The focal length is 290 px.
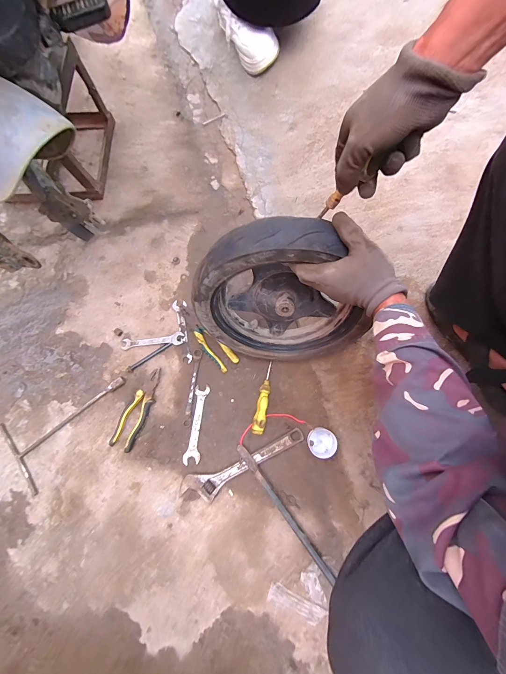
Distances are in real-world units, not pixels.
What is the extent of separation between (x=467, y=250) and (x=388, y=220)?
0.296 meters

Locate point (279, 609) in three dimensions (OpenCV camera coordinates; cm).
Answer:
(5.3, 54.2, 57.4)

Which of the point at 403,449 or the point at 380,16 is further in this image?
the point at 380,16

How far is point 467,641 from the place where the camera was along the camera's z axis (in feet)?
0.737

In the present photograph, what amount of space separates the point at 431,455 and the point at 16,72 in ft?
2.596

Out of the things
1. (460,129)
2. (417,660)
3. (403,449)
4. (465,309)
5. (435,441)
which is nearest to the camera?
(417,660)

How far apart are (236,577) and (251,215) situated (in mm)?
838

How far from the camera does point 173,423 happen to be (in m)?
0.668

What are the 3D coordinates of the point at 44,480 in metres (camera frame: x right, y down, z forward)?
(-0.459, 0.316, 0.635)

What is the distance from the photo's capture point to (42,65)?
49.2 cm

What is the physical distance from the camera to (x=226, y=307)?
59.0cm

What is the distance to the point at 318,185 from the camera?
0.729 meters

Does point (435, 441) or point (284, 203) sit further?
point (284, 203)

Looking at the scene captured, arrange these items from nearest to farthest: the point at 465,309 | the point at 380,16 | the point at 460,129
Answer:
the point at 465,309, the point at 460,129, the point at 380,16

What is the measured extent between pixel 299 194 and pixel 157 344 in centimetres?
52.3

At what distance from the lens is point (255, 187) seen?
2.574 feet

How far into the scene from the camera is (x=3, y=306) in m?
0.726

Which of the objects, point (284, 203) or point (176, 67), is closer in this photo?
point (284, 203)

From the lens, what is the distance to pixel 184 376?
0.691m

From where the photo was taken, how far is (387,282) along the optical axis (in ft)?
1.250

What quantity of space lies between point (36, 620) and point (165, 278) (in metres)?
0.762

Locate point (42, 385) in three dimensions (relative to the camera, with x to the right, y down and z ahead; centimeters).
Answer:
(-49.5, 11.5, 68.0)

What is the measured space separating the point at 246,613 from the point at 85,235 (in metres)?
0.867
